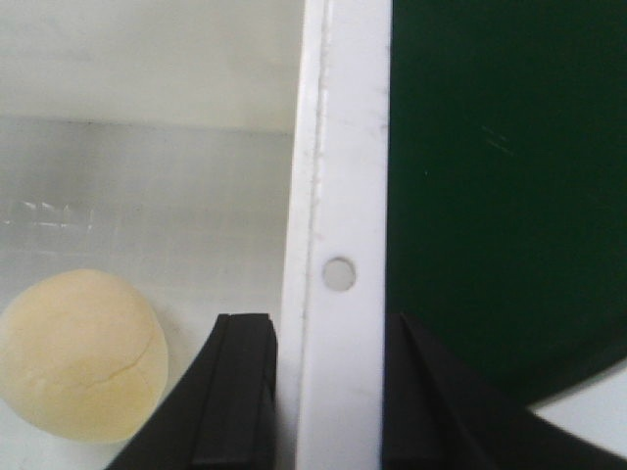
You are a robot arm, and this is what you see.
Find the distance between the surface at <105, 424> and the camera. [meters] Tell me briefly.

About 0.240 meters from the camera.

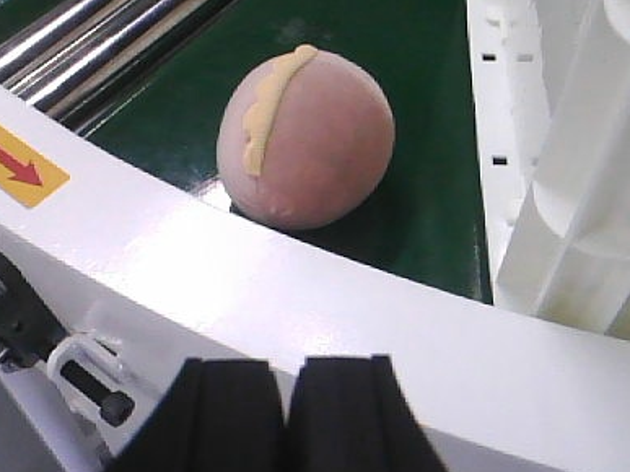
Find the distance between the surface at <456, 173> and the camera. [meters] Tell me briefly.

About 0.414 meters from the camera.

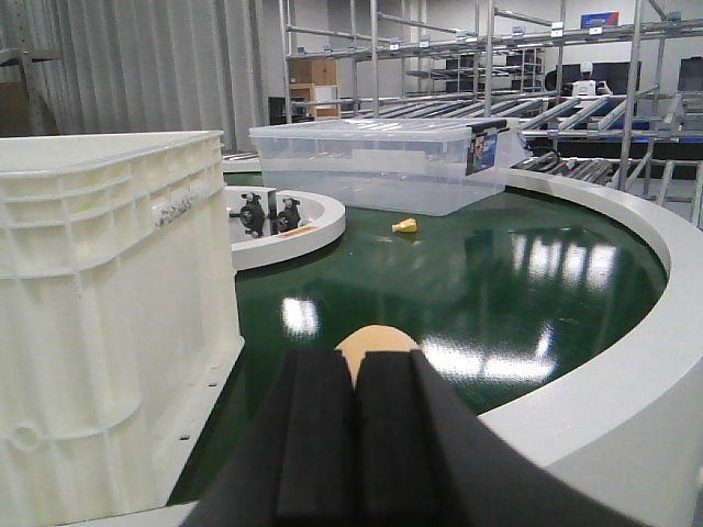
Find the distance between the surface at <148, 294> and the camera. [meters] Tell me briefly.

About 0.371 meters from the camera.

